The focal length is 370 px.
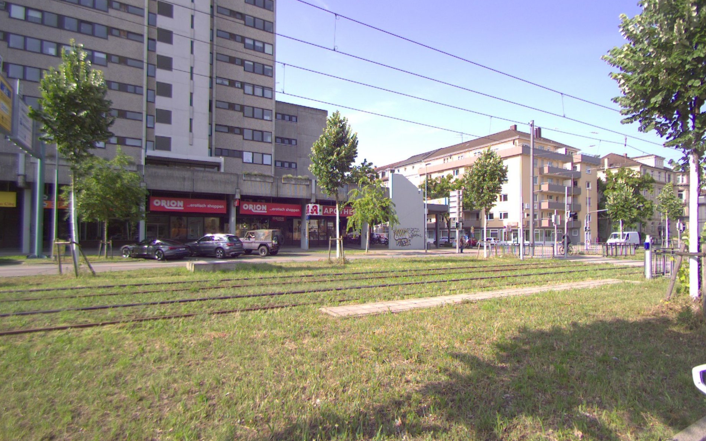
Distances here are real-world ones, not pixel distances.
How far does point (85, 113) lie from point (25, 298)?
677 centimetres

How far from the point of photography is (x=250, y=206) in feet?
112

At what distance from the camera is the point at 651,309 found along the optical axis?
6482 millimetres

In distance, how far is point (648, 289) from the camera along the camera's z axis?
870 centimetres

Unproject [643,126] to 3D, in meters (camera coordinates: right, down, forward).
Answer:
(5.16, -1.60, 6.47)

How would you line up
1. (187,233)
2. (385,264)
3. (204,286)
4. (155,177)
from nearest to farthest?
(204,286) → (385,264) → (155,177) → (187,233)

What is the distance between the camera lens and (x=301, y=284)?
917 cm

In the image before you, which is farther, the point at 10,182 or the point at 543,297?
the point at 10,182

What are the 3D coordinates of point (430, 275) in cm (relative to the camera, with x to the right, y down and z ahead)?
(247, 169, 1170)

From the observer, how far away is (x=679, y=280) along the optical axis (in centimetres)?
642

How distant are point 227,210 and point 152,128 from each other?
13088 mm

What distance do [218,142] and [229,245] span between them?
22.3m

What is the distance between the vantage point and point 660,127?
6567 mm

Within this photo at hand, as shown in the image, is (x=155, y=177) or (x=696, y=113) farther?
(x=155, y=177)

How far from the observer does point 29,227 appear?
26.9 metres

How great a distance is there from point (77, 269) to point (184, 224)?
2618 centimetres

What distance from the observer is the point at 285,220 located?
41.8m

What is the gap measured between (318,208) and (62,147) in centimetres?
2715

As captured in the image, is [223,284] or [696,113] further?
[223,284]

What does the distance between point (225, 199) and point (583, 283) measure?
1278 inches

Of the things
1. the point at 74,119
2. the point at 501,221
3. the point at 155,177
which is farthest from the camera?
the point at 501,221

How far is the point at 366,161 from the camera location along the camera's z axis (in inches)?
1982

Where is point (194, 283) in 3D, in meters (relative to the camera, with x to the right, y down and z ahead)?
(-4.03, 1.54, 9.30)
